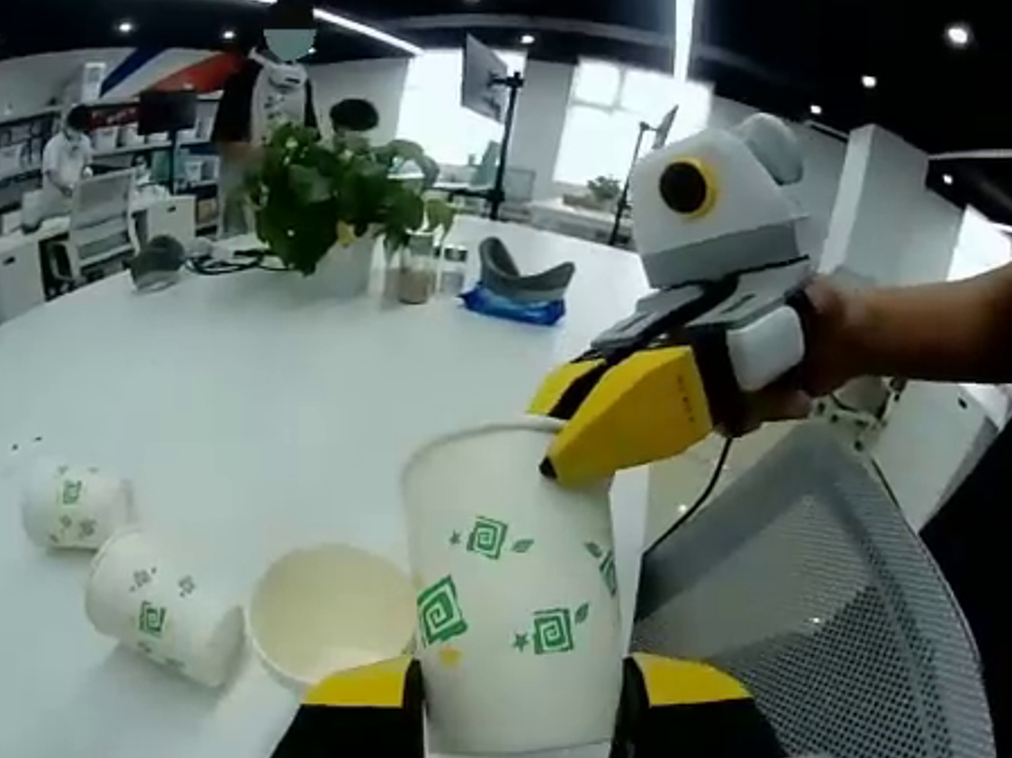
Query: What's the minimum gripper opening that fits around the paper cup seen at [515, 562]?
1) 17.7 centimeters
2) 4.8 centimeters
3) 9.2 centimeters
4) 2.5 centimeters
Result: 2
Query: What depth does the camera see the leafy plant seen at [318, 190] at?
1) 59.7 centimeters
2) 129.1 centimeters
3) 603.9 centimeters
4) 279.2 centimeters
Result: 1
